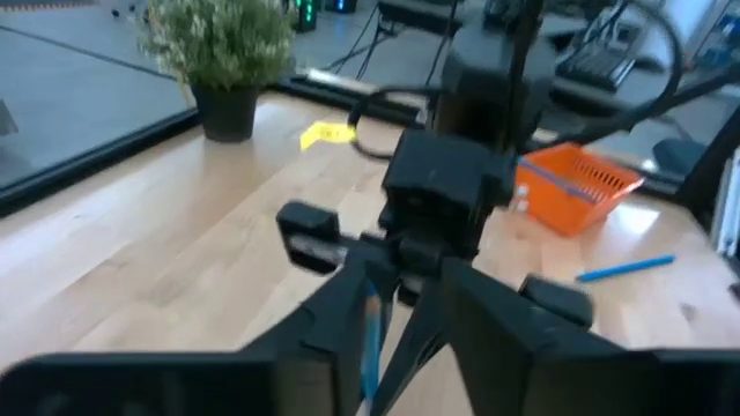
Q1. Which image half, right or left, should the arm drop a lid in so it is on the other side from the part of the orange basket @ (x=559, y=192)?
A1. left

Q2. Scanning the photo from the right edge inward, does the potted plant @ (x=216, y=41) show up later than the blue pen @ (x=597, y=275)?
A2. yes

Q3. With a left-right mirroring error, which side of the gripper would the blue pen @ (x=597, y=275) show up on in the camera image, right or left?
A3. left

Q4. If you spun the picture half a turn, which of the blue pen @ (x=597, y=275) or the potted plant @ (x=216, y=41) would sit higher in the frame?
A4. the blue pen

